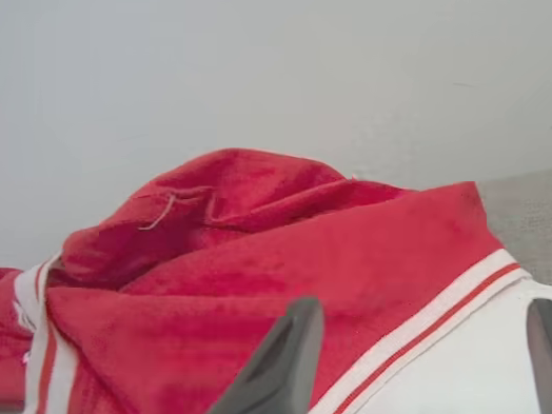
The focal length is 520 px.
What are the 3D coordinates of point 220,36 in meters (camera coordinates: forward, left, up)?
(0.500, 0.046, 0.153)

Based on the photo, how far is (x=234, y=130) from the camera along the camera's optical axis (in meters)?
0.54

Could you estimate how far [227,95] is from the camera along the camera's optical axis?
526 millimetres

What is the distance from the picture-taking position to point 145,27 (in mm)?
518

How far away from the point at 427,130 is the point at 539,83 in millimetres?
112

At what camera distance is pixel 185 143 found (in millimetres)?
564

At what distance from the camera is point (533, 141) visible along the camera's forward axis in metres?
0.45

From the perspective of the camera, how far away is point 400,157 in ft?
1.65

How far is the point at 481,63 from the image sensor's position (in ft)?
1.44

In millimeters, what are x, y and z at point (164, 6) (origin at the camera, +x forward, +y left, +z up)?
(503, 93, 176)

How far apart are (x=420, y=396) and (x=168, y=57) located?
42.7 centimetres

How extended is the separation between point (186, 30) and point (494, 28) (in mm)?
274

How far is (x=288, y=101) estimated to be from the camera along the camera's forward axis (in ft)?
1.68

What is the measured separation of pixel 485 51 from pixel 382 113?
10.9 cm
